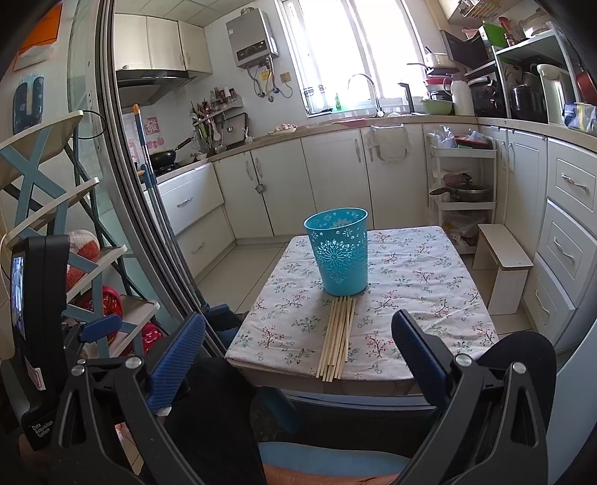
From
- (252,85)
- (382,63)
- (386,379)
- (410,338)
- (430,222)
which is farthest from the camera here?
(252,85)

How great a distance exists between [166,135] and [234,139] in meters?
0.69

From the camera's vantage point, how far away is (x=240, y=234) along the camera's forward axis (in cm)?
183.3

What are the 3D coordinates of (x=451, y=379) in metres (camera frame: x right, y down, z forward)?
(0.055, 0.047, 0.059)

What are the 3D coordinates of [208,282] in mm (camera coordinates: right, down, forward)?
(-628, 230, 1500)

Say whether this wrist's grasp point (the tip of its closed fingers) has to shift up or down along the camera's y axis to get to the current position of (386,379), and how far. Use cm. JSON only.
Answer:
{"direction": "down", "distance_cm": 15.4}

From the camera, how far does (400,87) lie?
1.36 meters

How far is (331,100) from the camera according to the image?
159.1 centimetres

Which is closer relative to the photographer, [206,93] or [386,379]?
[386,379]

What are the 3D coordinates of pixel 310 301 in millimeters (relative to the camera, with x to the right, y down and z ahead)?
(26, 113, 490)

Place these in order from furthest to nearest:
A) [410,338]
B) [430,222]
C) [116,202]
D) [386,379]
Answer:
1. [430,222]
2. [116,202]
3. [386,379]
4. [410,338]

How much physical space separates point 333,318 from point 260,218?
136.4 centimetres

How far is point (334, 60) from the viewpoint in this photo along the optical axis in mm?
1393

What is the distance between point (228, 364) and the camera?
0.40 metres

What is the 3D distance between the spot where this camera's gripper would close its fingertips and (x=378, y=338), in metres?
0.29

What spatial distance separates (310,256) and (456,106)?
129.2 cm

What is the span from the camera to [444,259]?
49.0 centimetres

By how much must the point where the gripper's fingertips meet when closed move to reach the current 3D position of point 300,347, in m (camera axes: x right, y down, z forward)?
(0.002, 0.137, 0.253)

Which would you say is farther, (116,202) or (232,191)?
(232,191)

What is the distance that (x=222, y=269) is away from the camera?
161.0cm

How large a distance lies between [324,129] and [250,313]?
3.781 feet

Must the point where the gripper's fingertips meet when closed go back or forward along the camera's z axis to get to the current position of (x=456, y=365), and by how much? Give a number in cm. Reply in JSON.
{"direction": "back", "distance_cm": 6.8}

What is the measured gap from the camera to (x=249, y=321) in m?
0.47

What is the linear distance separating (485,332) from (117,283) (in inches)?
35.91

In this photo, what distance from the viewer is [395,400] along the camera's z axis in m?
0.57

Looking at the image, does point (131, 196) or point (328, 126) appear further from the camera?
point (328, 126)

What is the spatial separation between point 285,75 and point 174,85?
0.94 metres
